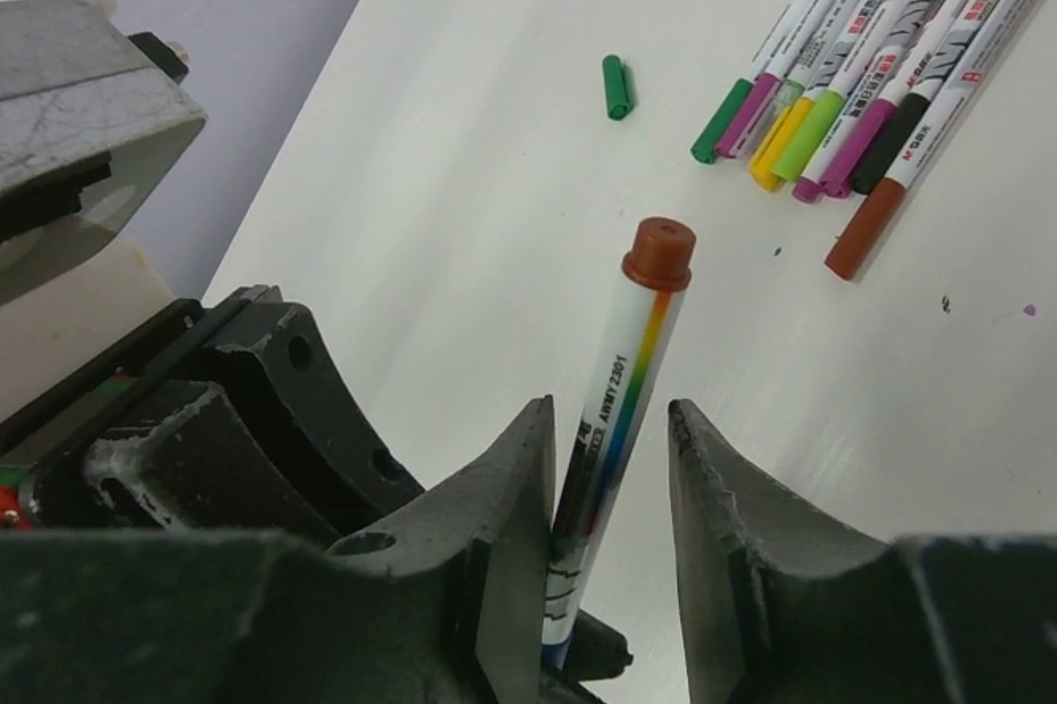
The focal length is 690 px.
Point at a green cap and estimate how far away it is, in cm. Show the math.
Location: (803, 145)
Endpoints: (782, 177), (837, 95)
Size in the image = √((837 − 782)² + (177 − 95)²) = 99 px
Physical size ≈ 4.1 cm
Distance = focal length × physical size / size in the image = 690 × 4.1 / 99 = 28.6 cm
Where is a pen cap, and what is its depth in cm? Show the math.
Location: (658, 259)
Endpoints: (650, 288), (673, 219)
Size in the image = √((673 − 650)² + (288 − 219)²) = 73 px
Physical size ≈ 1.0 cm
Distance = focal length × physical size / size in the image = 690 × 1.0 / 73 = 9.5 cm
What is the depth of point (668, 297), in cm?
9.8
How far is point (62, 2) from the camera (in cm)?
9.8
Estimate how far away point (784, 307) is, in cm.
28.4
